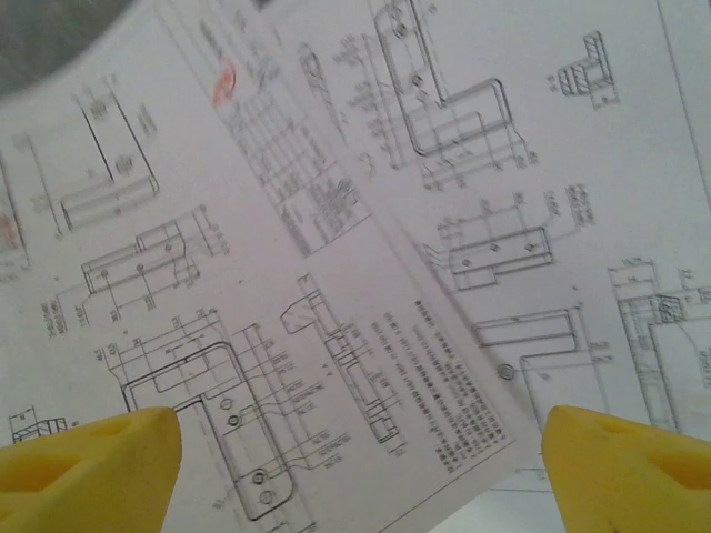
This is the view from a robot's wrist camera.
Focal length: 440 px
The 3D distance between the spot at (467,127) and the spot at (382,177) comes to 4.3 centimetres.
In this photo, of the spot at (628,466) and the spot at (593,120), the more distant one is the spot at (593,120).
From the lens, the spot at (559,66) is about 15.4 centimetres away.
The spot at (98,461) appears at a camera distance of 6.7 centimetres.
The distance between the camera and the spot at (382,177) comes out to 19.7 centimetres.
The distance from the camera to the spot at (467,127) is 17.5 centimetres.
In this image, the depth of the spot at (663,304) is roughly 15.5 centimetres.
